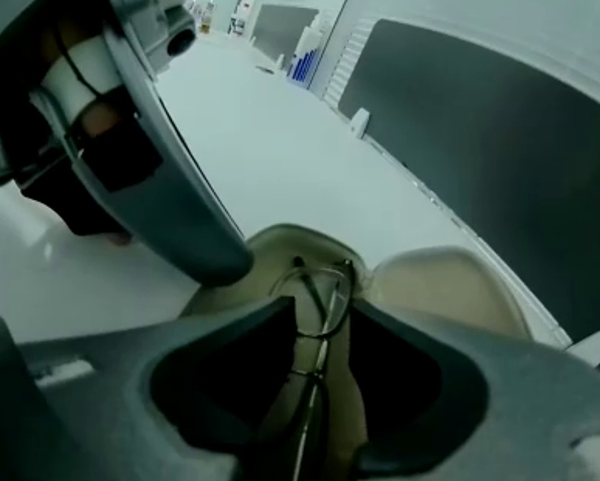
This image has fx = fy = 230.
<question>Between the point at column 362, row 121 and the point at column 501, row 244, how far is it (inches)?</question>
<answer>13.2 in</answer>
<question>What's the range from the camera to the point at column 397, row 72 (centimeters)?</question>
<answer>33.5 cm</answer>
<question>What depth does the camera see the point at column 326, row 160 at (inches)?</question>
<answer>12.7 in</answer>
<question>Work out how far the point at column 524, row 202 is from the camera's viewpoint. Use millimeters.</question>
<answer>214 mm</answer>
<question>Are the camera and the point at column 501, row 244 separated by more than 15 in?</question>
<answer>no</answer>
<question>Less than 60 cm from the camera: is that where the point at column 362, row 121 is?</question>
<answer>yes</answer>
